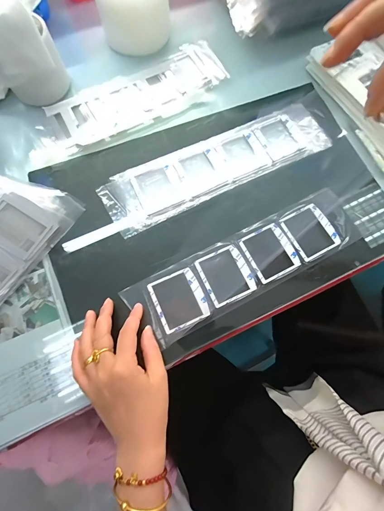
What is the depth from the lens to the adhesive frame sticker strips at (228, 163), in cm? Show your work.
Opposite edges: (105, 228), (324, 130)
True span across the view: about 34.3 cm
Span in pixels = sqrt((324 - 105)^2 + (228 - 130)^2) = 240 px
Focal length: about 280 px
Distance = focal length * true span / span in pixels = 280 * 34.3 / 240 = 40.0 cm
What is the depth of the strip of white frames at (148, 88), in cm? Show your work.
Opposite edges: (62, 132), (220, 61)
True span across the view: about 26.9 cm
Span in pixels = sqrt((220 - 62)^2 + (132 - 61)^2) = 173 px
Distance = focal length * true span / span in pixels = 280 * 26.9 / 173 = 43.5 cm
